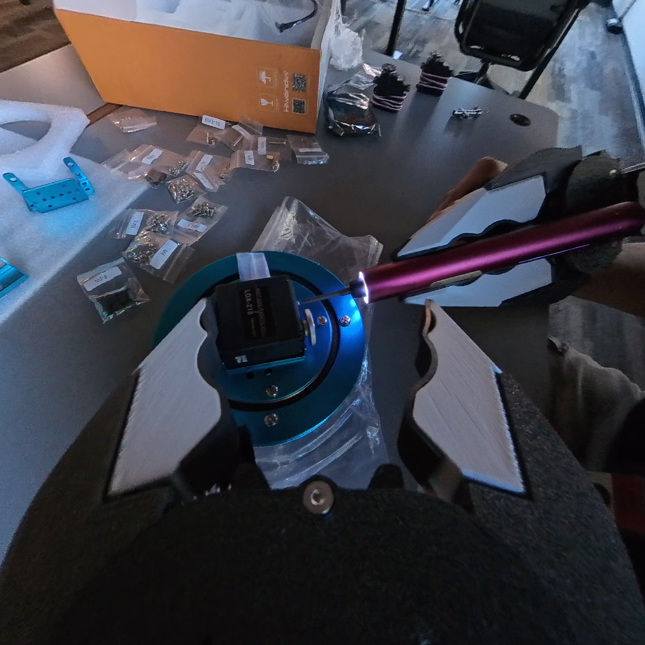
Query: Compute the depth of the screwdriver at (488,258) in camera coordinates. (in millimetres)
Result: approx. 151 millimetres
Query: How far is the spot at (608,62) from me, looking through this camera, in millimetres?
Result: approx. 2716 millimetres
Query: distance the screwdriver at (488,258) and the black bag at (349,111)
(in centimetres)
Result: approx. 34.5 centimetres
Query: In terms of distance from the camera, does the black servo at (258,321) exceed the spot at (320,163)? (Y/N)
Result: N
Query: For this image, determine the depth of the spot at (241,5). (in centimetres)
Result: approx. 38.0 centimetres
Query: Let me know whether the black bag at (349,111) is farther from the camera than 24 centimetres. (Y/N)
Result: Y
